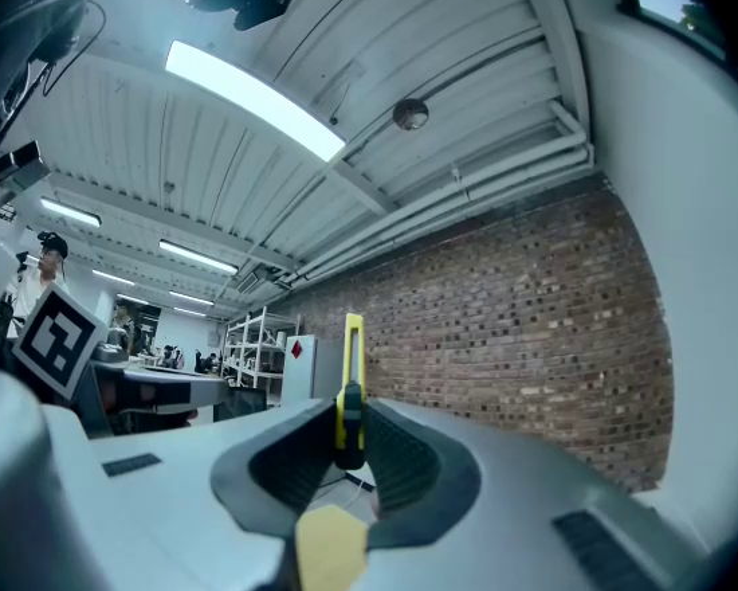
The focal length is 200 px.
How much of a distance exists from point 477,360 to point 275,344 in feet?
8.26

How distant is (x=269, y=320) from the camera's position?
2726 mm

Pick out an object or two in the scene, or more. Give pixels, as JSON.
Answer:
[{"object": "utility knife", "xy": [350, 387]}]

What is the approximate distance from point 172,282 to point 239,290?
7.200 feet

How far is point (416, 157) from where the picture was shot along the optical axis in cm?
149.6

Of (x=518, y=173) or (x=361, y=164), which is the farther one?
(x=361, y=164)

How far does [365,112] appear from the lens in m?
1.13

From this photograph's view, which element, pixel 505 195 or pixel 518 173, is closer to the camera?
pixel 518 173

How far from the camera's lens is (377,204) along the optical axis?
5.860 feet

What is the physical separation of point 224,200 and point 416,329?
7.911 feet

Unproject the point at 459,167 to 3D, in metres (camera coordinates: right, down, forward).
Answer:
(0.801, -1.112, 1.538)

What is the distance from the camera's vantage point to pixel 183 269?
305.7 centimetres

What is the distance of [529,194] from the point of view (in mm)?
1326

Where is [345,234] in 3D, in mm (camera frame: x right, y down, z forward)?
(-292, -777, 2503)

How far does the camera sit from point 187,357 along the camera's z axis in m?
3.89

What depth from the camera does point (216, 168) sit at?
1.42m

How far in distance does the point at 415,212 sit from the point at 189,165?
2.17m

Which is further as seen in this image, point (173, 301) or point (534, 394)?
point (173, 301)
